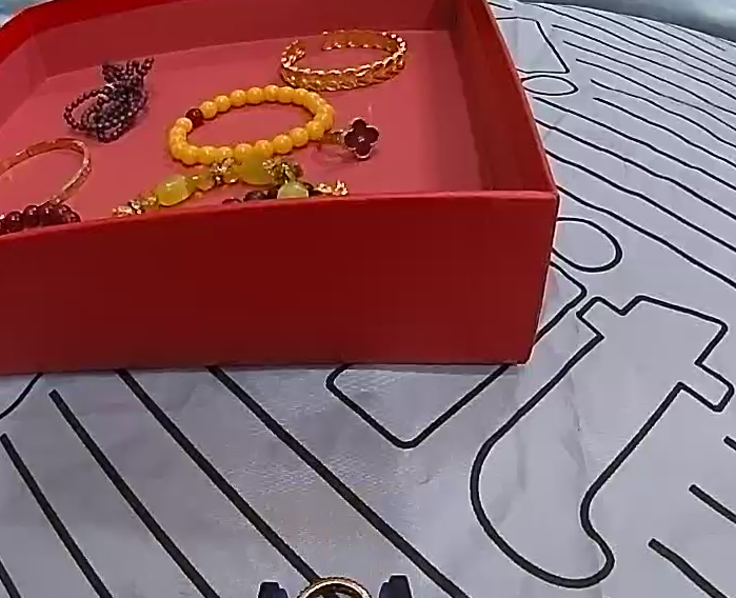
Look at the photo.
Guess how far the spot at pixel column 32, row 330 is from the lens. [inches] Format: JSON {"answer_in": 6.0}
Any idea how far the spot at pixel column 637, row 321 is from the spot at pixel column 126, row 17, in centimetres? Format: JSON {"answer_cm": 30.2}
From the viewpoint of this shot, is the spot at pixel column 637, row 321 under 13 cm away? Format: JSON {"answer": false}
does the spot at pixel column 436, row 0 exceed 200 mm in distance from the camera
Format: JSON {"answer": true}
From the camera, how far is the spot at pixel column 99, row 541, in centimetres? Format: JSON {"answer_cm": 13.2}
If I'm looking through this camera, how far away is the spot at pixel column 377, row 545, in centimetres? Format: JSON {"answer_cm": 12.8}
